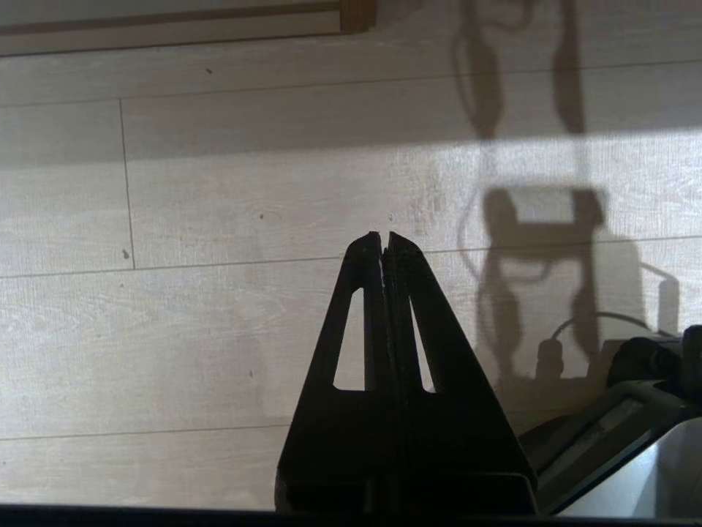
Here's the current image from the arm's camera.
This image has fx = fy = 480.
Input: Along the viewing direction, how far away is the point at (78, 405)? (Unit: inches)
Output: 22.1 in
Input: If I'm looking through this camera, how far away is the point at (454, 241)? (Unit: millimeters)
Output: 549 mm
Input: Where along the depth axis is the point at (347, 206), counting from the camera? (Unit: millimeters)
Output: 545 mm
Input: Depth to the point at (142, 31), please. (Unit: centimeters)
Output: 48.3 cm
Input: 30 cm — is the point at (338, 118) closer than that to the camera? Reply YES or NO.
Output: NO
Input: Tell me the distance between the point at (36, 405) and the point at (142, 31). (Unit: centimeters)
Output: 45.0 cm
